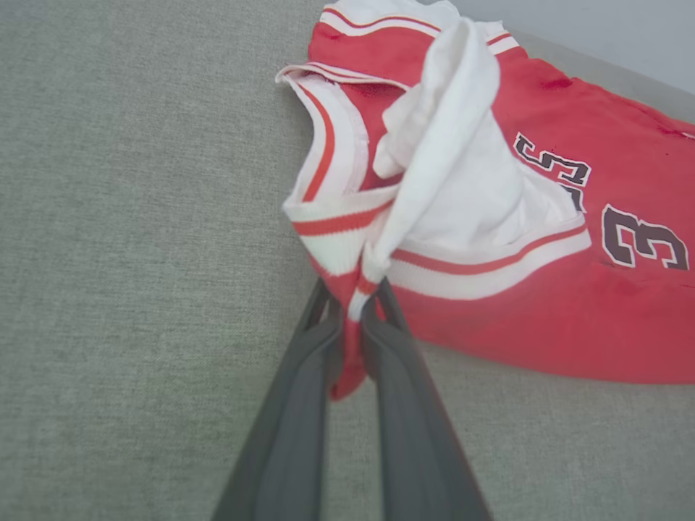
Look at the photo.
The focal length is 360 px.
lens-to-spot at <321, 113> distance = 179 millimetres
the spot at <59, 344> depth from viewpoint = 143 millimetres
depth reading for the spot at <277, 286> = 170 millimetres
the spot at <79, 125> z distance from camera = 181 millimetres
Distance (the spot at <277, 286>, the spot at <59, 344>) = 87 millimetres
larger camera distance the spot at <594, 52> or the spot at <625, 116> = the spot at <594, 52>
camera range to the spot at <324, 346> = 75 millimetres
